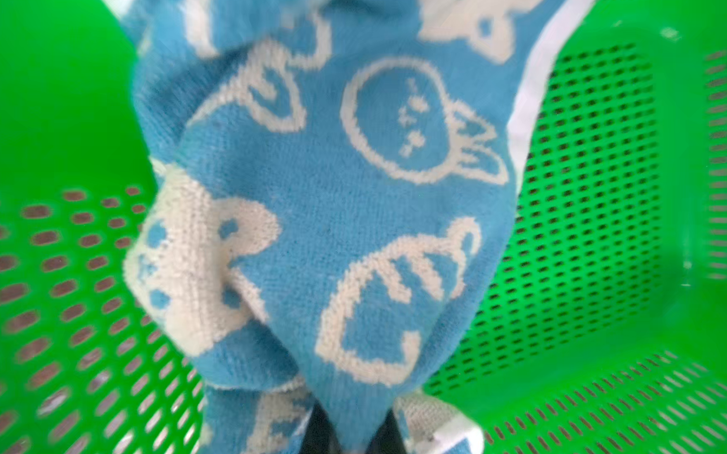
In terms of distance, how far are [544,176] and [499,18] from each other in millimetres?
100

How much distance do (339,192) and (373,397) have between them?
4.9 cm

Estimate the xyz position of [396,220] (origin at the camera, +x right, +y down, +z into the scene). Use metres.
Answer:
(0.009, -0.002, 0.082)

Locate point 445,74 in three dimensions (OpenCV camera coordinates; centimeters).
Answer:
(3.0, -5.3, 10.4)

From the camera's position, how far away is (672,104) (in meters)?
0.188

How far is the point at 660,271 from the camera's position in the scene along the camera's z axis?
0.209 metres

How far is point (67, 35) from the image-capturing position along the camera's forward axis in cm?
6.2

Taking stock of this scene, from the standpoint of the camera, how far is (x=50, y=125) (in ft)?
0.232

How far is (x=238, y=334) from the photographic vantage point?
0.070 m

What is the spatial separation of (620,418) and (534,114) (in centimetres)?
17.0

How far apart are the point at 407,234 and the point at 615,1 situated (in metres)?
0.178

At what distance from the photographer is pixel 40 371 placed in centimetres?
7.1

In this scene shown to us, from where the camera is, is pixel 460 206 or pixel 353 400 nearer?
pixel 353 400

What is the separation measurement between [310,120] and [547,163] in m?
0.160

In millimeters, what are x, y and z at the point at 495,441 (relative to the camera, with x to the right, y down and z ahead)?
(75, 115, 166)

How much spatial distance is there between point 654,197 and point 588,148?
0.069 m

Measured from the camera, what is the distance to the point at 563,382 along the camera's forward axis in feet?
0.617

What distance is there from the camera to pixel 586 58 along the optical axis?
170 millimetres

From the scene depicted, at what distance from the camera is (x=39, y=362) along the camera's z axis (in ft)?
0.232

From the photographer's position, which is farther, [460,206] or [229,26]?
[460,206]

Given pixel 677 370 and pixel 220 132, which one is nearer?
pixel 220 132

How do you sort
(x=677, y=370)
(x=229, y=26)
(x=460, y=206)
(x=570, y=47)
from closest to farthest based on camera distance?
1. (x=229, y=26)
2. (x=460, y=206)
3. (x=570, y=47)
4. (x=677, y=370)

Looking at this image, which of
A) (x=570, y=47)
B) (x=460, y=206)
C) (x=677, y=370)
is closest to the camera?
(x=460, y=206)
